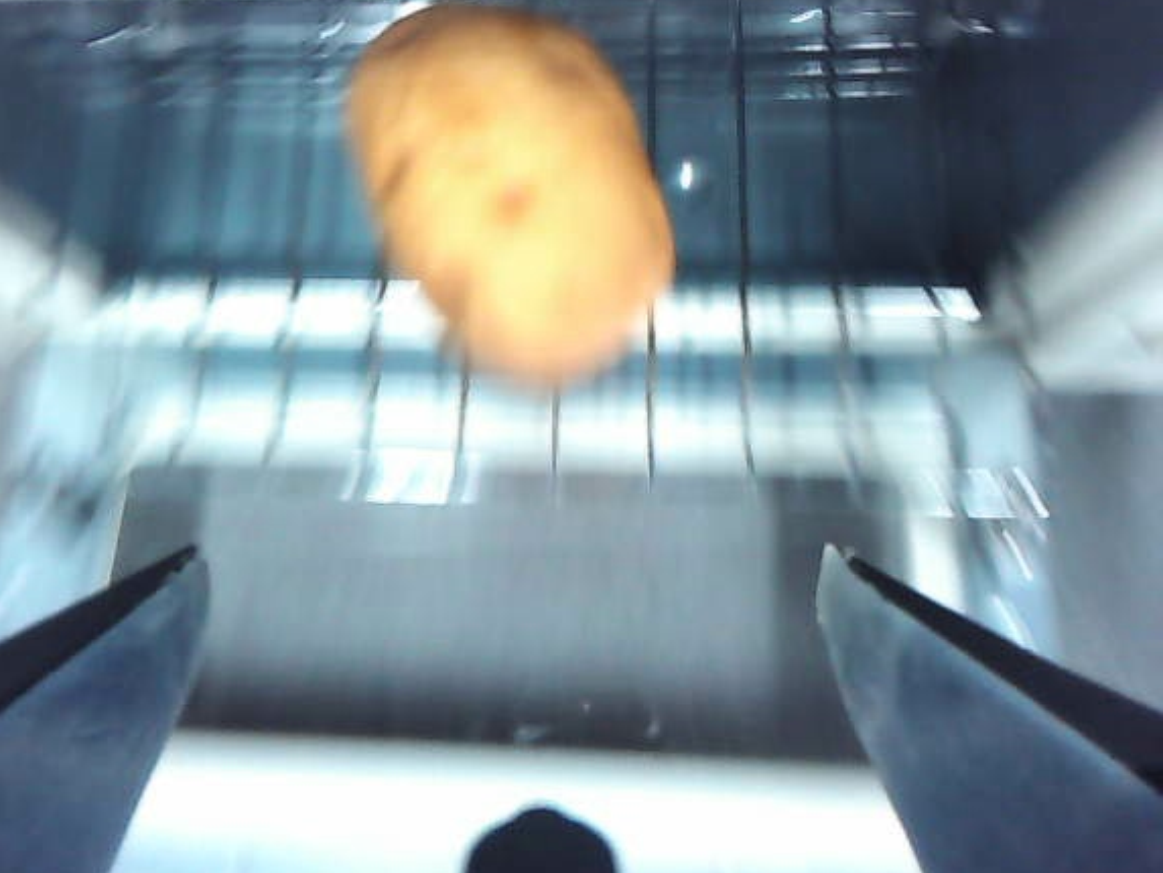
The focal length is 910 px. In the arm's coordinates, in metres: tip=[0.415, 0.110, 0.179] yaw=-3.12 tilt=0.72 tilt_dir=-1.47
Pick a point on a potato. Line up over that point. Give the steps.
Potato: pixel (498, 147)
Where the gripper would land: (558, 652)
Error right in the picture ≈ -0.007 m
Error up in the picture ≈ 0.085 m
Picture right, in the arm's axes = (cos(yaw), sin(yaw)) = (cos(-3.12), sin(-3.12)) = (-1.000, -0.022)
Picture up, in the arm's axes = (-sin(yaw), cos(yaw)) = (0.022, -1.000)
Move = error right × picture right + error up × picture up = -0.007 × (-1.000, -0.022) + 0.085 × (0.022, -1.000) = (0.009, -0.085) m
New position = tip + move = (0.415, 0.110) + (0.009, -0.085) = (0.424, 0.025) m
Length of the move = √(0.009² + (-0.085)²) = 0.085 m
Lined up already (within 0.02 m)? 0.085 ≥ 0.02, so no
